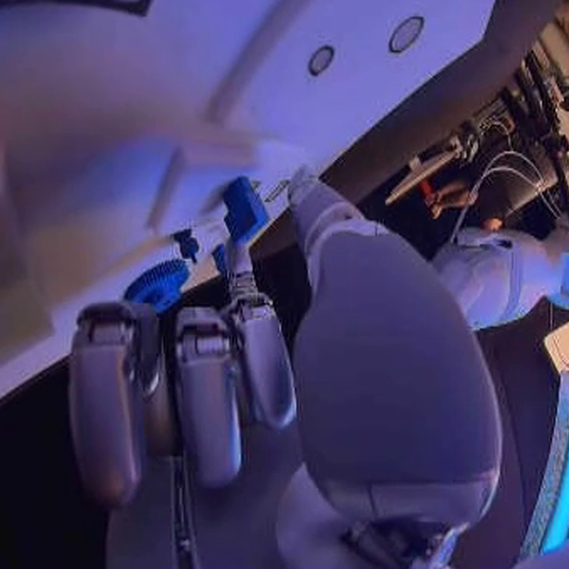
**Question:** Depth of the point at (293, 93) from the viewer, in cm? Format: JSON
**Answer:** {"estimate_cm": 8.7}

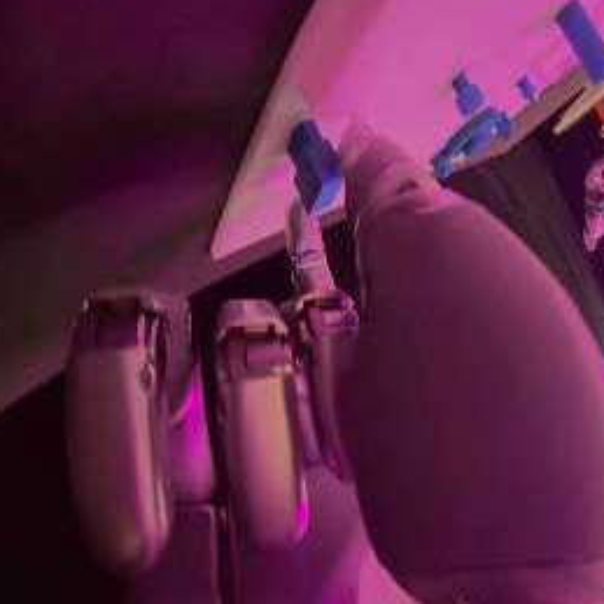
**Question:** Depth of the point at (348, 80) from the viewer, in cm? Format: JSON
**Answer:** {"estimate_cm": 8.7}

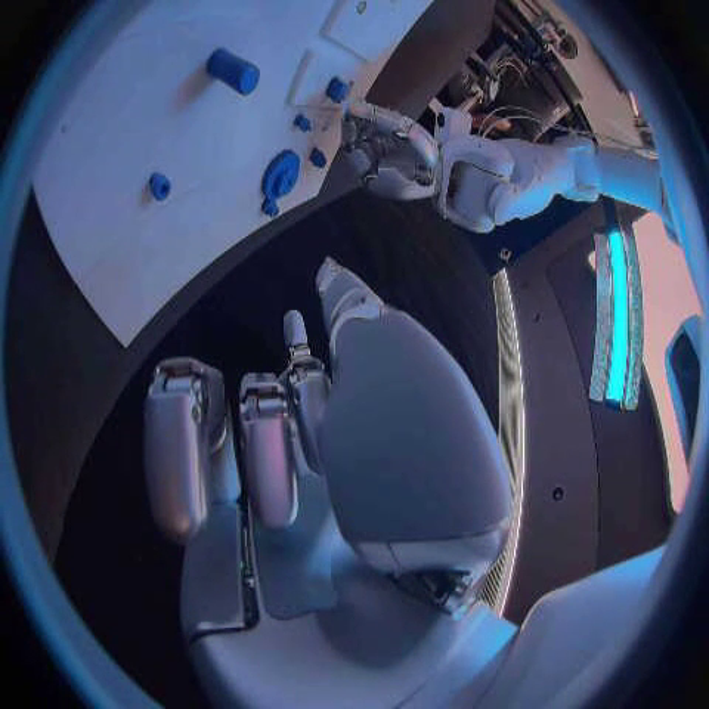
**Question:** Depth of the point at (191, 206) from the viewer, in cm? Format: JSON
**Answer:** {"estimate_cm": 12.9}

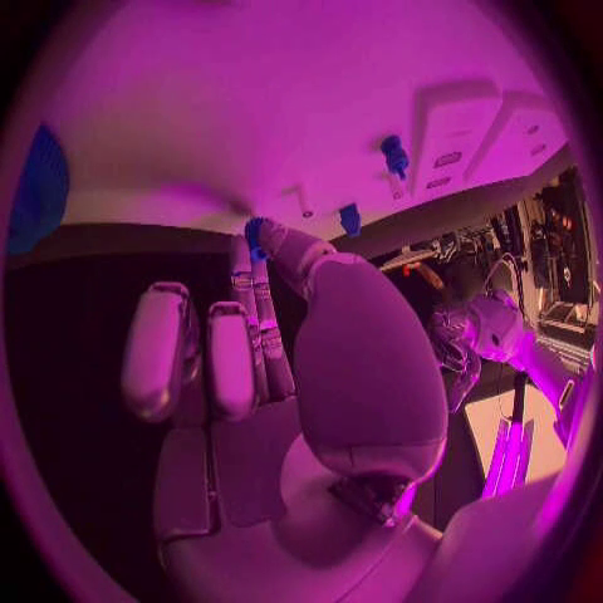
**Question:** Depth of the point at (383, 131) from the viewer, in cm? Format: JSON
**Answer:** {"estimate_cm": 6.9}

